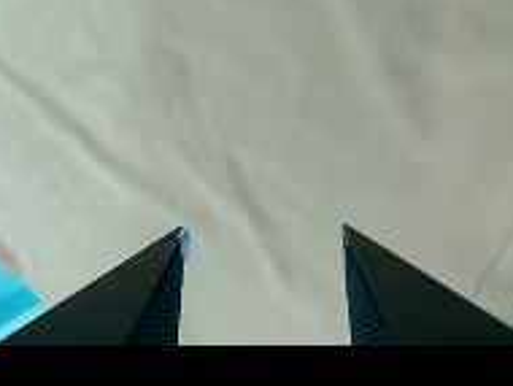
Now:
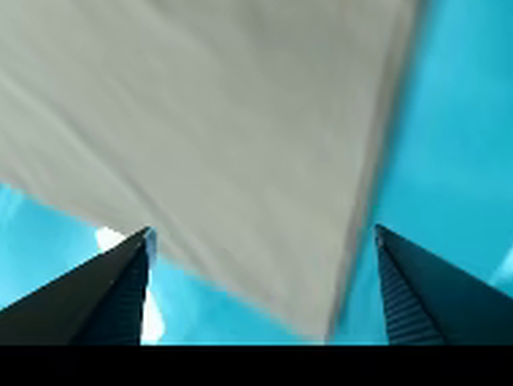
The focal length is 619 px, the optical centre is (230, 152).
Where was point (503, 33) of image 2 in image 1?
out of view
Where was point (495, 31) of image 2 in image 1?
out of view
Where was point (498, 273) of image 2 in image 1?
out of view
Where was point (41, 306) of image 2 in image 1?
on the gripper
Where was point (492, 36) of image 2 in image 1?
out of view
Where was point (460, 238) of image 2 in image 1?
out of view
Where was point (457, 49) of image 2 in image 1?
out of view
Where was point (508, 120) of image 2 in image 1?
out of view
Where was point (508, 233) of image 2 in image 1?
out of view
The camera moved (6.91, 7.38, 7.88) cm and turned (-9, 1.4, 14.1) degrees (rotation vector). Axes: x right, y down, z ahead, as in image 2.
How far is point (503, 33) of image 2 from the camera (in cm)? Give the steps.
Match in image 1: out of view, so can't triangulate
Depth by eye ≈ 23.0 cm
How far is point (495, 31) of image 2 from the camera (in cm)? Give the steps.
Match in image 1: out of view, so can't triangulate
Depth by eye ≈ 23.1 cm
